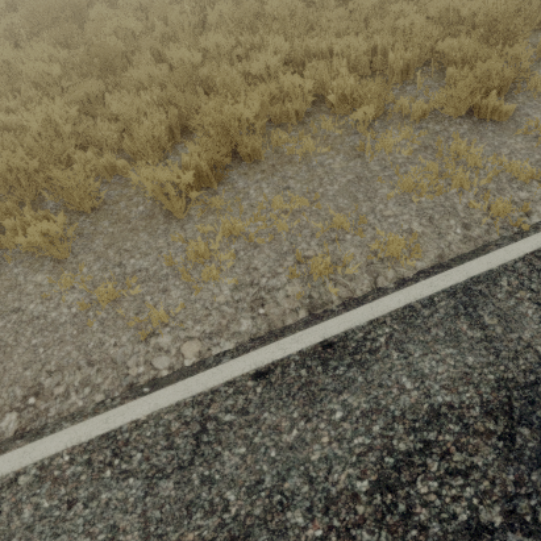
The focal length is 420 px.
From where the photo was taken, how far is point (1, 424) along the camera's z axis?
3.47 meters

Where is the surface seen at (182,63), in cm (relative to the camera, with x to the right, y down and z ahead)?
(-130, -313, 672)

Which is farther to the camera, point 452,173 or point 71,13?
point 71,13

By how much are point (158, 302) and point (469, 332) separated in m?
2.79

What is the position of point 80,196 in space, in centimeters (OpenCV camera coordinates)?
(-204, -79, 487)

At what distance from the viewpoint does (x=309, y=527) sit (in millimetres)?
2513

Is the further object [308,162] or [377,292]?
[308,162]

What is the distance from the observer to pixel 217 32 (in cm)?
702

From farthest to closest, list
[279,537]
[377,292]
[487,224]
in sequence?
[487,224] → [377,292] → [279,537]

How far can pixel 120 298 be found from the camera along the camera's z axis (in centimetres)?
419

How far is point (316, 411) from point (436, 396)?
0.88 meters

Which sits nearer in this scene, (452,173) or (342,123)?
(452,173)

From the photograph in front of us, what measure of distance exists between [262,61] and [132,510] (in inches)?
232

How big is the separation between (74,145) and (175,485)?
4.89 m

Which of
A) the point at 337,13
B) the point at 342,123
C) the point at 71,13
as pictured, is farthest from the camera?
the point at 71,13

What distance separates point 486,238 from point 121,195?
408 centimetres

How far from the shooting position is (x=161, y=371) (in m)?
3.56

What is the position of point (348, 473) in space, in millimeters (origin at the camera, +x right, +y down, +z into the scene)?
(518, 1341, 2682)

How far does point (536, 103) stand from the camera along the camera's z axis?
5417 mm

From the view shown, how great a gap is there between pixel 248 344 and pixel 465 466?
1877mm

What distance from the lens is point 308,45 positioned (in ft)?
22.3

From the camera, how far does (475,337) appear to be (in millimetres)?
3191

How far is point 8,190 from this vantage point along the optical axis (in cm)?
566
